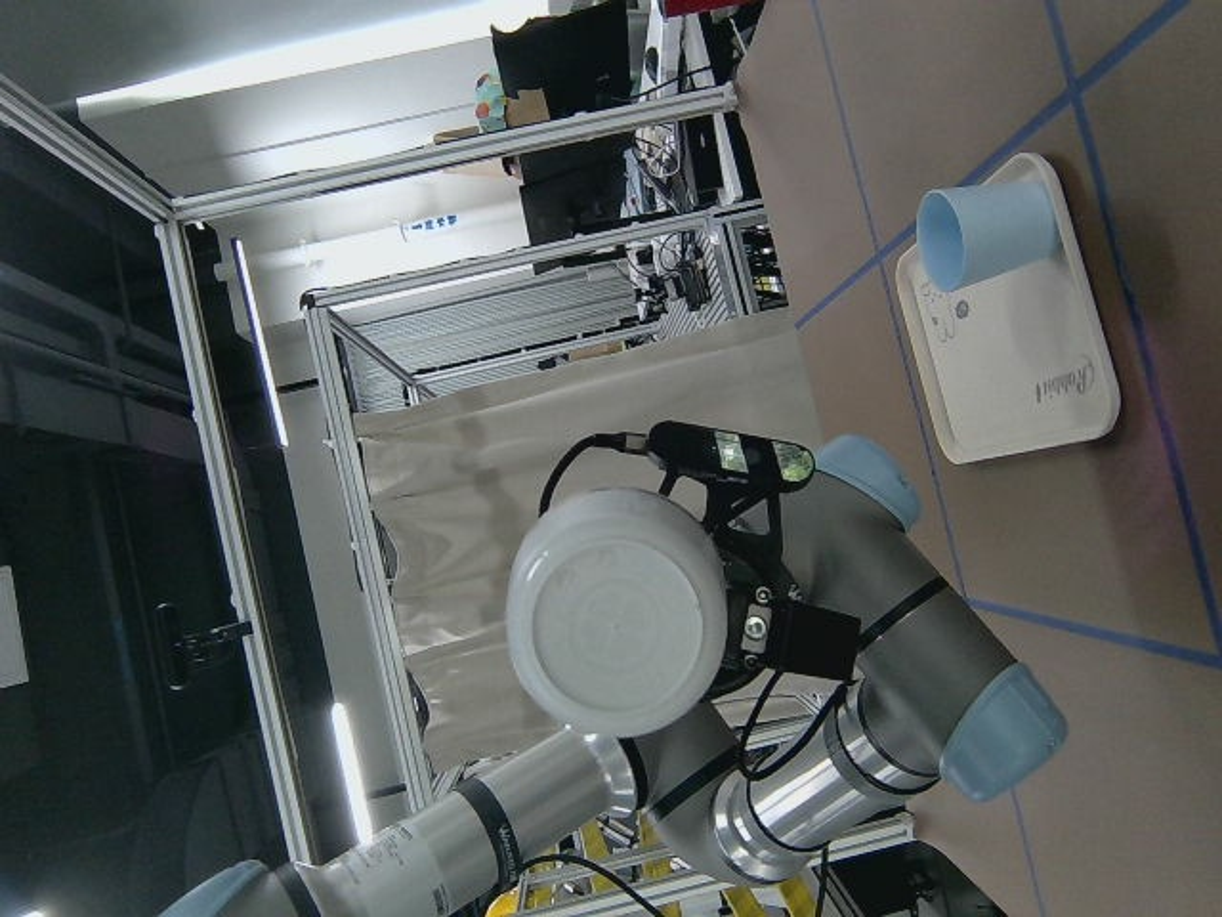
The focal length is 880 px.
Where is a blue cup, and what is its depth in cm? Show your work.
Pixel: (982, 230)
Edges: (975, 186), (997, 273)
Span in the image = √((997 − 975)² + (273 − 186)²) = 90 px
True span ≈ 6.5 cm
Distance = focal length × true span ÷ span in the image = 880 × 6.5 ÷ 90 = 63.6 cm
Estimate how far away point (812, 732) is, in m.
0.628
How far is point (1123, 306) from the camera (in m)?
0.604
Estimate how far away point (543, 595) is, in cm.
32.8
